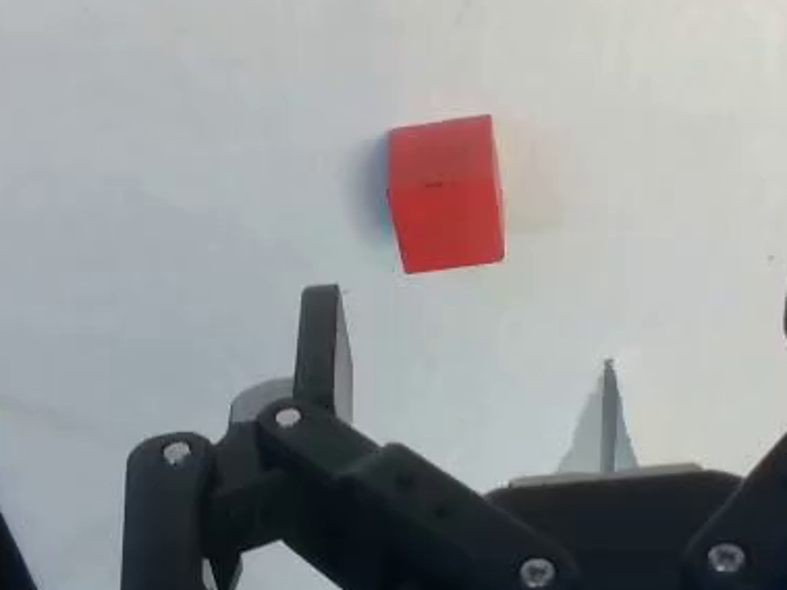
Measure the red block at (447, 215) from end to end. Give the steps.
Real span: about 6.6 cm
Edges: (435, 124), (454, 266)
Apparent span = sqrt((454 - 435)^2 + (266 - 124)^2) = 143 px
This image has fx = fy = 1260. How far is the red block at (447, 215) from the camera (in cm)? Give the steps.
Distance = focal length * real span / apparent span = 1260 * 6.6 / 143 = 58.2 cm
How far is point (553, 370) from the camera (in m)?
0.708
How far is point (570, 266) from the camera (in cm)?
65.7
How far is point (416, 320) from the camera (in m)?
0.685
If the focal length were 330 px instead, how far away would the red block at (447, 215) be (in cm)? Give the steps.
Distance = focal length * real span / apparent span = 330 * 6.6 / 143 = 15.2 cm
